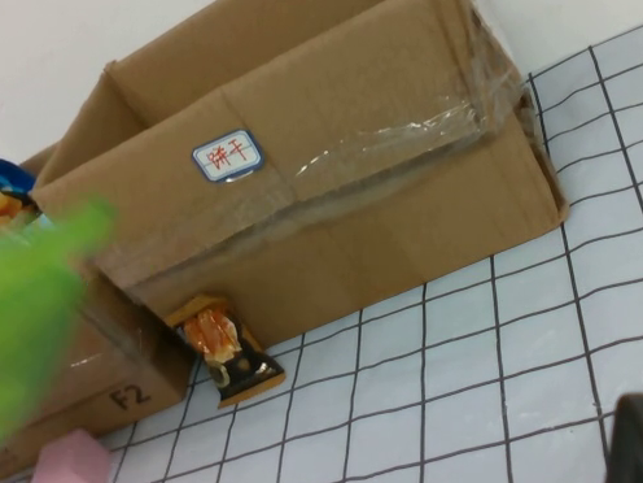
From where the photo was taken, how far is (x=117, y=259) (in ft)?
1.650

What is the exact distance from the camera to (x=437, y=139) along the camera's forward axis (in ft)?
1.410

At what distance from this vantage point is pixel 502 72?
16.64 inches

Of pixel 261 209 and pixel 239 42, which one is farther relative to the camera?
pixel 239 42

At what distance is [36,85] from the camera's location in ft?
2.210

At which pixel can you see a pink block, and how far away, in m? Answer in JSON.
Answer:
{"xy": [70, 468], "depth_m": 0.541}

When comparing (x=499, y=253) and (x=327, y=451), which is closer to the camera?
(x=327, y=451)

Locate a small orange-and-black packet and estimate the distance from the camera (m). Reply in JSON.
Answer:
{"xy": [228, 356], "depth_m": 0.533}

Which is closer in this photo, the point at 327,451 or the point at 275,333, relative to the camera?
the point at 327,451

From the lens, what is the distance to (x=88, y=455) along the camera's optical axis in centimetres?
56.1

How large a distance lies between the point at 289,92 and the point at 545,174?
17.4cm

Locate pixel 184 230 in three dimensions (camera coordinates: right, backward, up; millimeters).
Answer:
(-83, -484, 7)

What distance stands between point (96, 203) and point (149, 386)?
153 mm

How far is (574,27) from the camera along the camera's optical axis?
2.007ft

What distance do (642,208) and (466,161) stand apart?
11.4 centimetres

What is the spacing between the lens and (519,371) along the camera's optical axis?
0.428 m

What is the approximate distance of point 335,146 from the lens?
0.437 m

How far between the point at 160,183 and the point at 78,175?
48 mm

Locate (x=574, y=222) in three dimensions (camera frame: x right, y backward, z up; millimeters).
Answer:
(159, -489, 12)
